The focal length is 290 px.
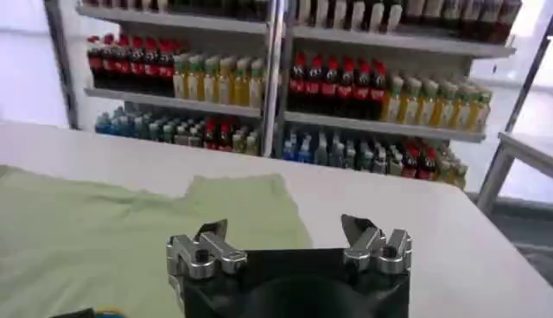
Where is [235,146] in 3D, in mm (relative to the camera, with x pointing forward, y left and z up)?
(1398, 218, 88)

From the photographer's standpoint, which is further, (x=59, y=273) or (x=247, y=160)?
(x=247, y=160)

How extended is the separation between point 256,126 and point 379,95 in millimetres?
641

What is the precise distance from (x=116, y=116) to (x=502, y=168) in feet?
5.97

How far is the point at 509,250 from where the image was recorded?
1.362ft

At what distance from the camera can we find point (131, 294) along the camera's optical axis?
0.943 ft

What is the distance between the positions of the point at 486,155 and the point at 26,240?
6.678ft

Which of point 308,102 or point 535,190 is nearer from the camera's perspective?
point 308,102

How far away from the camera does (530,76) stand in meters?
1.07

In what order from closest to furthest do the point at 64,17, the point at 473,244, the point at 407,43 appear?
1. the point at 473,244
2. the point at 407,43
3. the point at 64,17

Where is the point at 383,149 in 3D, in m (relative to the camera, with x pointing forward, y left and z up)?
(1.381, -0.498, 0.071)

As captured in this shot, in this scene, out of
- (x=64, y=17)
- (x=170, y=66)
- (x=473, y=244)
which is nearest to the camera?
(x=473, y=244)

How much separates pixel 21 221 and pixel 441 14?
1424 mm

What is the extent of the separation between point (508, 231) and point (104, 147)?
2.42 m

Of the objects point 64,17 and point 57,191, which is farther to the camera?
point 64,17

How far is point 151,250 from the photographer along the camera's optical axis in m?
0.35

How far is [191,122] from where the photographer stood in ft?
4.99

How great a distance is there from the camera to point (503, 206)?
207.7 centimetres

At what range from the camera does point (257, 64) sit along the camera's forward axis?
128.1 cm

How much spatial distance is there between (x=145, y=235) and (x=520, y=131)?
2.26 metres

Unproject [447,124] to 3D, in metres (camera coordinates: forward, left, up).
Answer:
(1.253, -0.736, 0.179)

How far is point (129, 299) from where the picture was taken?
0.925 ft

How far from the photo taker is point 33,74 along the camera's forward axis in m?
2.04
